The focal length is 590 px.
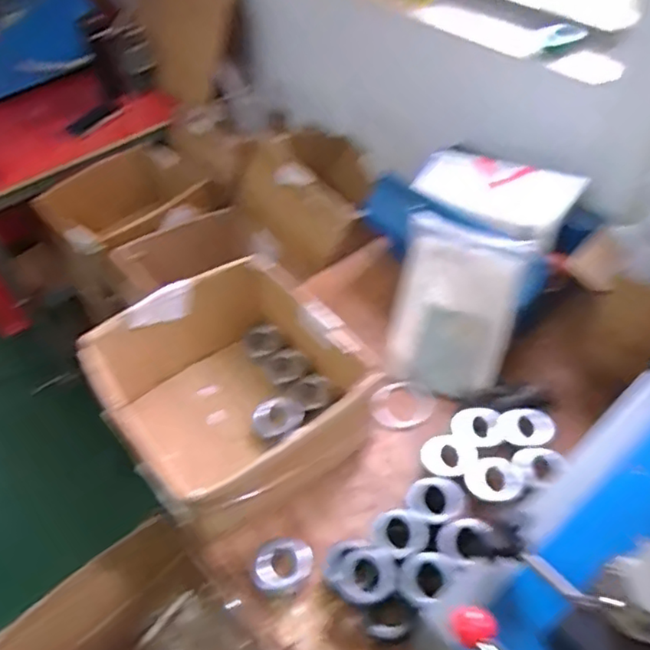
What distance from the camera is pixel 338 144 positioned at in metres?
1.46

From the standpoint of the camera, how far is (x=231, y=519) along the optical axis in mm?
789

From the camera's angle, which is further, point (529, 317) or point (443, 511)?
point (529, 317)

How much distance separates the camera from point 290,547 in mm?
828

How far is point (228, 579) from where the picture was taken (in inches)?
33.29

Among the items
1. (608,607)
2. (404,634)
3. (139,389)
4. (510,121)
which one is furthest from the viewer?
(510,121)

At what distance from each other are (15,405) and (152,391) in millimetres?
1077

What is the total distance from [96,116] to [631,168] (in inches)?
52.85

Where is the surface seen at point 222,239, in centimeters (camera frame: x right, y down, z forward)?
(-22.7, -19.0, 131.6)

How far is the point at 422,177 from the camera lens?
3.708ft

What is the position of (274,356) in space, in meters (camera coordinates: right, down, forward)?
(-0.088, 0.056, 1.040)

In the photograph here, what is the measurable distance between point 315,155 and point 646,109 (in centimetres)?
76.7

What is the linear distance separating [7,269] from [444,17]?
159.4 cm

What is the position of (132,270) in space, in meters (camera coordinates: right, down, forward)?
(-0.424, -0.121, 1.308)

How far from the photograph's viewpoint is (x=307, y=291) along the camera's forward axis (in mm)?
1191

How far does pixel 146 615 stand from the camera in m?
1.02

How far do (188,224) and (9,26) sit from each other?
891 millimetres

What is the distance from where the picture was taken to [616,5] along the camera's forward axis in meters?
1.43

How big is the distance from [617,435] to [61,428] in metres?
1.69

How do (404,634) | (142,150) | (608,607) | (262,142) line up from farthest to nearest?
(142,150), (262,142), (404,634), (608,607)

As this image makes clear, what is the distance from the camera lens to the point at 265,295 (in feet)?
3.26

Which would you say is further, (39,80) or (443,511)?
(39,80)

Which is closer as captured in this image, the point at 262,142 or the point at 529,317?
the point at 529,317
